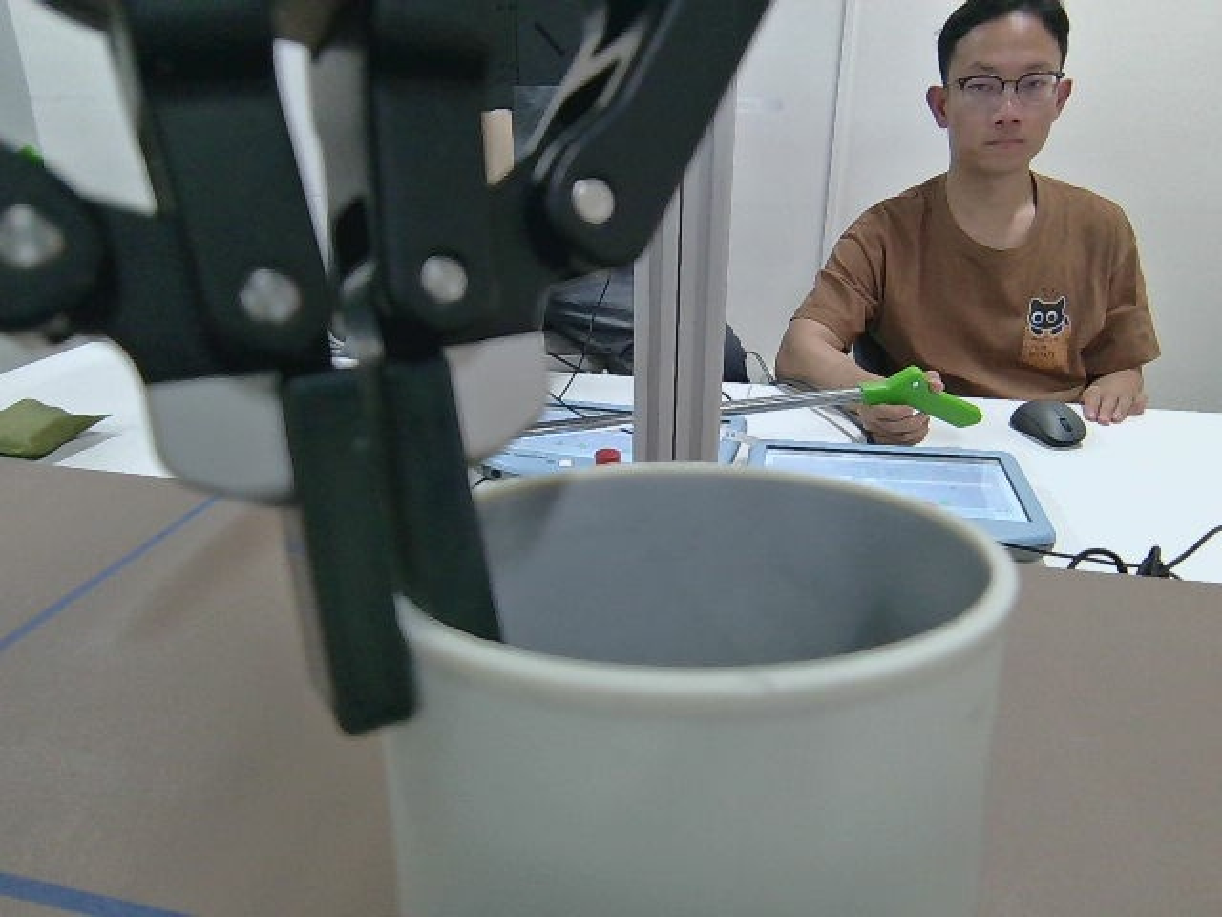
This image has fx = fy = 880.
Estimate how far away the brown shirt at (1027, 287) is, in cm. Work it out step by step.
Actual span ~ 51.7 cm
Edge pixels: (817, 280), (1143, 291)
Span in pixels = sqrt((1143 - 817)**2 + (291 - 280)**2) = 326 px
Distance = focal length * actual span / span in pixels = 880 * 51.7 / 326 = 139.6 cm
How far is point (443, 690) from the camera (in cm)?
10.0
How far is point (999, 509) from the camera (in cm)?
90.0
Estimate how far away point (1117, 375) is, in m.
1.392
